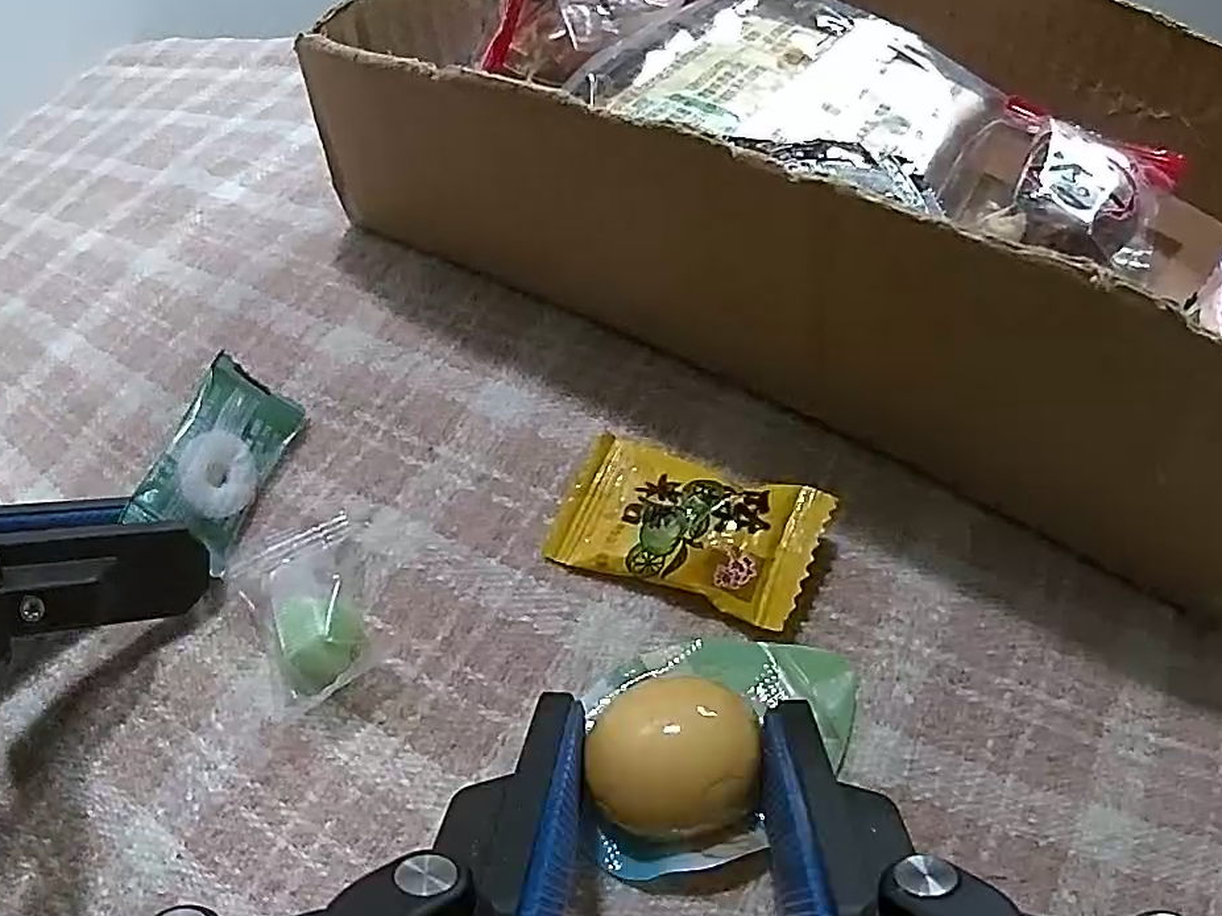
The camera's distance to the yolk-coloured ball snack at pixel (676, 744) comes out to 11.2 centimeters.
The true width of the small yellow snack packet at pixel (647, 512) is 2.3 centimeters.
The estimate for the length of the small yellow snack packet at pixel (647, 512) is 4.9 centimeters.
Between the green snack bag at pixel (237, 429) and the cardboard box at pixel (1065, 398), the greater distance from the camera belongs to the green snack bag.
